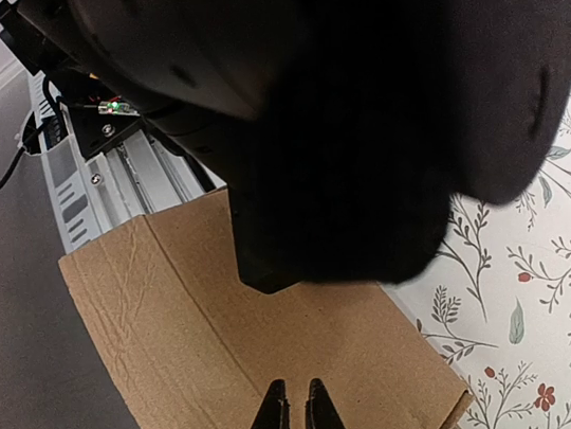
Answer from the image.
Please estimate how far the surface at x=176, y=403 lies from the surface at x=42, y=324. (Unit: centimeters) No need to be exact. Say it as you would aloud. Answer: nineteen centimetres
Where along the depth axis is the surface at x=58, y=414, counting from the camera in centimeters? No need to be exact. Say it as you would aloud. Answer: twenty-one centimetres
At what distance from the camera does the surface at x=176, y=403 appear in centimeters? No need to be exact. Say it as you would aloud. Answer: thirteen centimetres
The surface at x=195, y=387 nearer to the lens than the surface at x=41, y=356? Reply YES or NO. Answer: YES
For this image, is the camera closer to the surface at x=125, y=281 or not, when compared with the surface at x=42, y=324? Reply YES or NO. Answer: YES
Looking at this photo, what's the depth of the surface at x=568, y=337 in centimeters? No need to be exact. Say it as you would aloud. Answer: nineteen centimetres
